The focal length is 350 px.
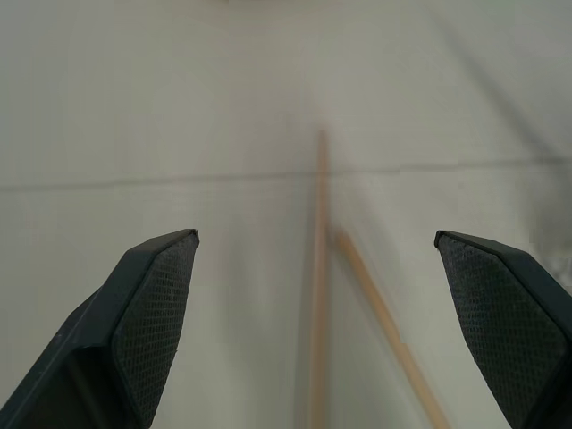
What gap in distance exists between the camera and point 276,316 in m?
0.187

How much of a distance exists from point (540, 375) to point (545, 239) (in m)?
0.200

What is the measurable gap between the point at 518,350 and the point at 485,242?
0.026 m

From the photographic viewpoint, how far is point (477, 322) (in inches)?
3.24

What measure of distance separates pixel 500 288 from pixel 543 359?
15 millimetres

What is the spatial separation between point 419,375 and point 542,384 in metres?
0.129

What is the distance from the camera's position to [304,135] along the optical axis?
0.807ft

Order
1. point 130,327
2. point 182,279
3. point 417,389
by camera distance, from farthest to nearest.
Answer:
1. point 417,389
2. point 182,279
3. point 130,327

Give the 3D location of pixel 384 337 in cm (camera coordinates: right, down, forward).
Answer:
(5.2, 6.3, 18.6)

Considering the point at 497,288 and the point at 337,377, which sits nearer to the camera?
the point at 497,288

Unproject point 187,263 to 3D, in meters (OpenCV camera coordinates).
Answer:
(-0.026, 0.012, 0.095)

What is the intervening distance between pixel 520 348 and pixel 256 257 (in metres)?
0.148

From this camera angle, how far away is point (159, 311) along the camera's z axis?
7.4cm

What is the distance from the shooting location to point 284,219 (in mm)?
214

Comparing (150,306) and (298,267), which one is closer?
(150,306)

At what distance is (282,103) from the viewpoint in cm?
26.0

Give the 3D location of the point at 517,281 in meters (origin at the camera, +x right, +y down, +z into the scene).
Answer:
(0.045, 0.012, 0.068)

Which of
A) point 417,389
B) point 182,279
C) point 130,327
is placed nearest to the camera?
point 130,327

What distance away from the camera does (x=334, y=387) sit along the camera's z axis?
17.4cm

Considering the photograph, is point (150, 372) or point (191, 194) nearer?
point (150, 372)

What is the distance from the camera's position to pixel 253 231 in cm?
20.9

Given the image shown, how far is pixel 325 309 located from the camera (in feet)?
0.627
